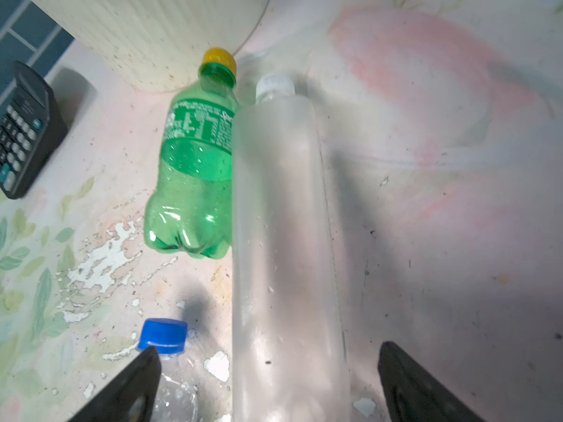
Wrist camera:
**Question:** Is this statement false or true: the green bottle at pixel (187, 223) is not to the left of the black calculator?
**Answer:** true

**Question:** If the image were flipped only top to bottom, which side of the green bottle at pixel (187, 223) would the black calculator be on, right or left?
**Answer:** left

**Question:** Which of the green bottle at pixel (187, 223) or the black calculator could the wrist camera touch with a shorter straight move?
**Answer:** the green bottle

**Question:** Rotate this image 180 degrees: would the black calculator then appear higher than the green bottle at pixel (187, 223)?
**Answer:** no

